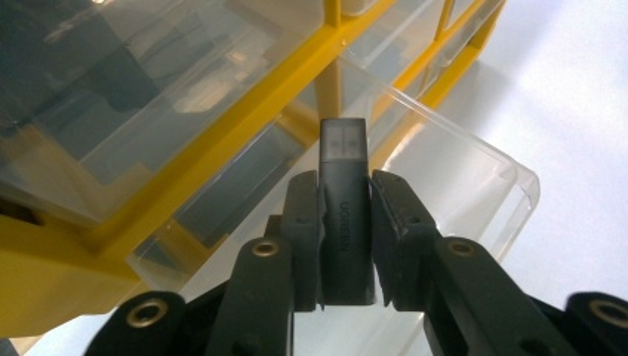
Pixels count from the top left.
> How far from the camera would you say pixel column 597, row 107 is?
0.354 m
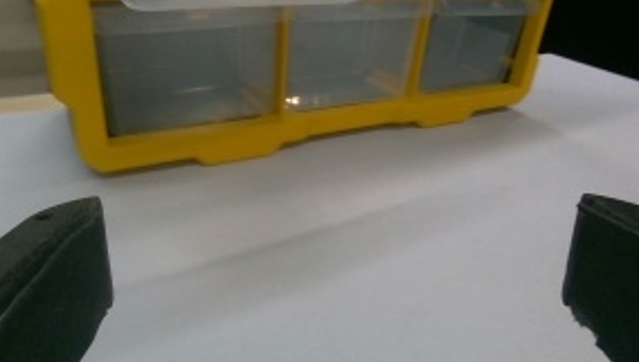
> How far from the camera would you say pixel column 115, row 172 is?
0.309 m
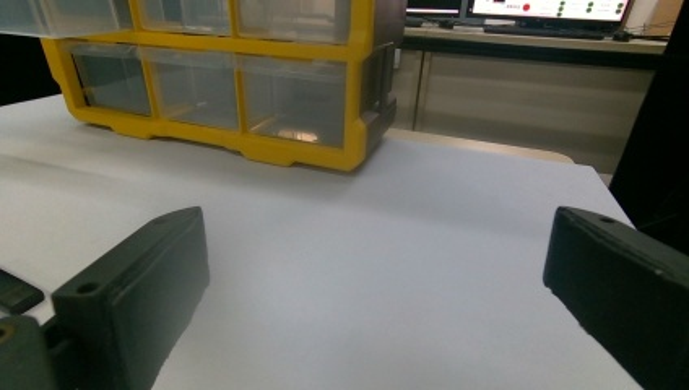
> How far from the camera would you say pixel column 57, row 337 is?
0.057 m
